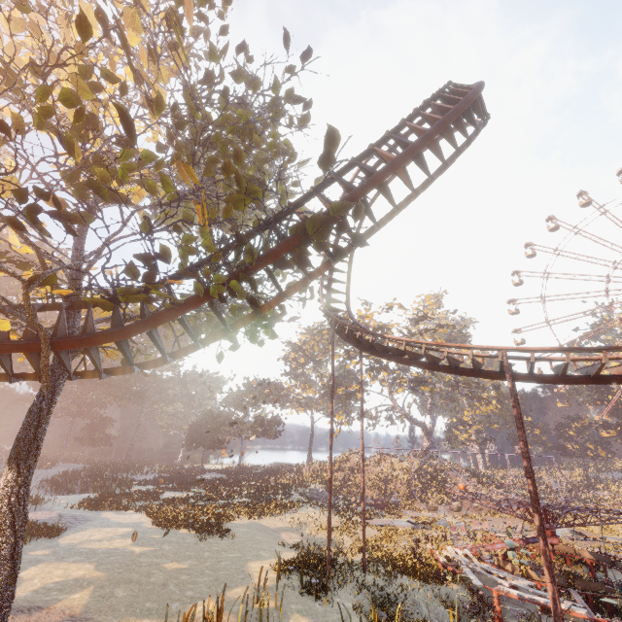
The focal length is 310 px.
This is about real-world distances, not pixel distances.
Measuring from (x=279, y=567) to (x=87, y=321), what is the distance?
12.3 meters

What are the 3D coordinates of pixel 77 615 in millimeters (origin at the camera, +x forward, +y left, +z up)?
(9625, 7234, -9429)

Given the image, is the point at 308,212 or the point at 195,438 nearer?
the point at 308,212

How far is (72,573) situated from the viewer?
40.8 ft

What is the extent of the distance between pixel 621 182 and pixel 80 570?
76.1 meters

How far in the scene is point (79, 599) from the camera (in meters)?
10.6

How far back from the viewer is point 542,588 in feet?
50.1

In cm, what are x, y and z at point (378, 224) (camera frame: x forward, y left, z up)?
(963, -209, 266)

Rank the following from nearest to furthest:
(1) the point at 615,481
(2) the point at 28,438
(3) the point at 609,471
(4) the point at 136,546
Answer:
1. (2) the point at 28,438
2. (4) the point at 136,546
3. (1) the point at 615,481
4. (3) the point at 609,471

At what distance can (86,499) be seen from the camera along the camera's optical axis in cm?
2456

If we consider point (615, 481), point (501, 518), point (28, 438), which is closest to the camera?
point (28, 438)

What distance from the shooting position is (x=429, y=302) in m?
63.4

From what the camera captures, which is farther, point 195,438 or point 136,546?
point 195,438

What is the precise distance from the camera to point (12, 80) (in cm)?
687

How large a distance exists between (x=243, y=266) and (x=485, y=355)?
11.2 meters

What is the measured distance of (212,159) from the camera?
8.54m

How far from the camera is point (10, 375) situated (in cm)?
909

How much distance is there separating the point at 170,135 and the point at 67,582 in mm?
16749

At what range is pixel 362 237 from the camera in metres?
7.77

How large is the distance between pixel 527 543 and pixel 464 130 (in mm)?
21038

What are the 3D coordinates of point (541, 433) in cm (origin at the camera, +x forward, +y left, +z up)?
(6862, -5093, -2713)

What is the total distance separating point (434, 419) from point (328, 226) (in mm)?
55376
